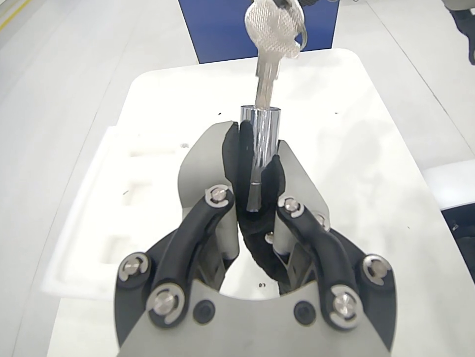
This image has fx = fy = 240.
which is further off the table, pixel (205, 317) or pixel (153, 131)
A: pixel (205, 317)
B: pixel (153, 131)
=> A
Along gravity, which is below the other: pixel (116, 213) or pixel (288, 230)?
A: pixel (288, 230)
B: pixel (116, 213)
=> B
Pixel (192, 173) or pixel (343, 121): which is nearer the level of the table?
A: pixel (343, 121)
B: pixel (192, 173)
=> A
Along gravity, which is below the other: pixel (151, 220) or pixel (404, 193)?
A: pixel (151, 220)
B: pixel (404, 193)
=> B
